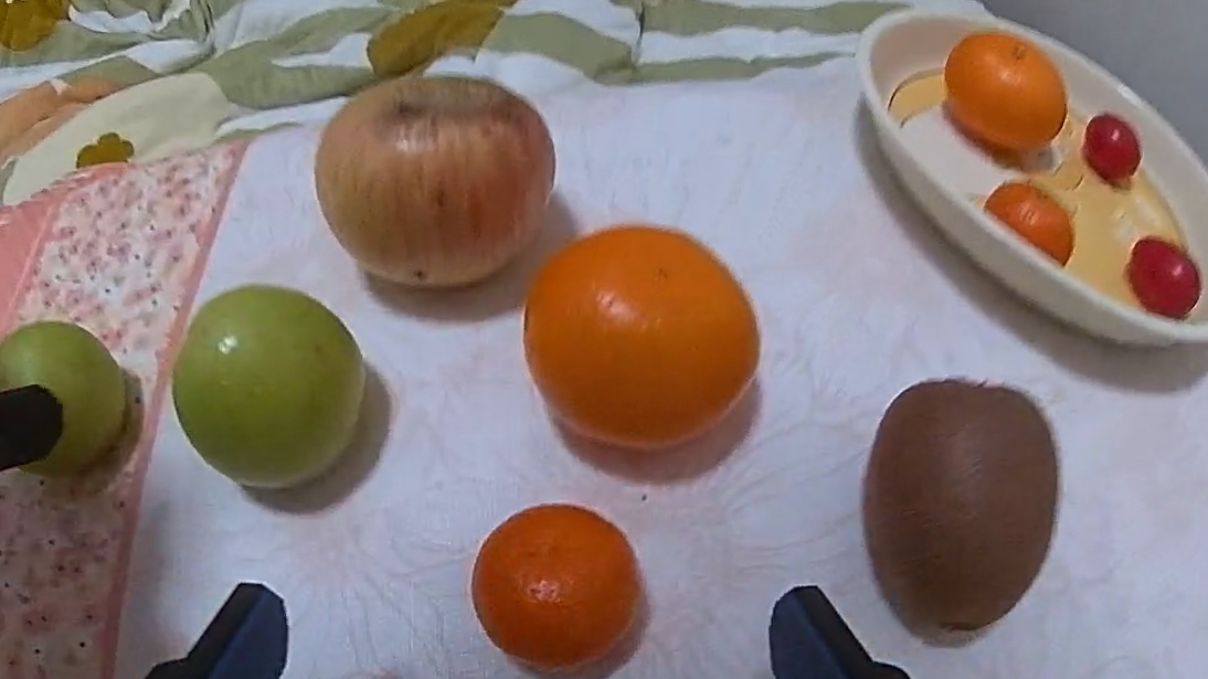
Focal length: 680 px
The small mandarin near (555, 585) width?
3.7 centimeters
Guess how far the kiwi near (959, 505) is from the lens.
12.9 centimeters
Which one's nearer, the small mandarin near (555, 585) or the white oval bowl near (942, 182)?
the small mandarin
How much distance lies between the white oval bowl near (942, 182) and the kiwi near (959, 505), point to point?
11.2 centimeters
